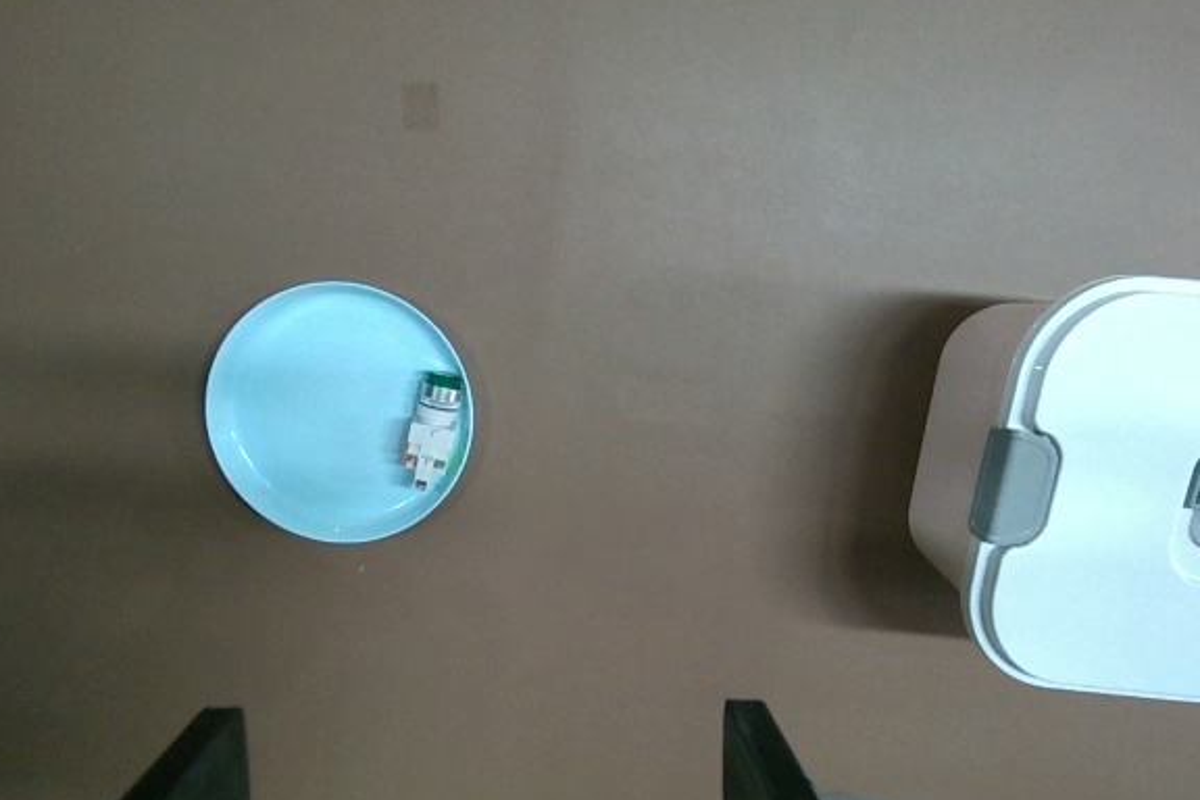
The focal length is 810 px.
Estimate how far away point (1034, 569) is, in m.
0.446
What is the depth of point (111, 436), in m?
0.576
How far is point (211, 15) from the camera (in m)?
0.521
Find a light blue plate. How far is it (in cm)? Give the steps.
Pixel: (317, 371)
Edge pixels: (207, 412), (471, 412)
Apparent span = 471 - 207 = 264 px
Physical span: about 18.6 cm
Depth = focal length * physical span / apparent span = 810 * 18.6 / 264 = 57.1 cm
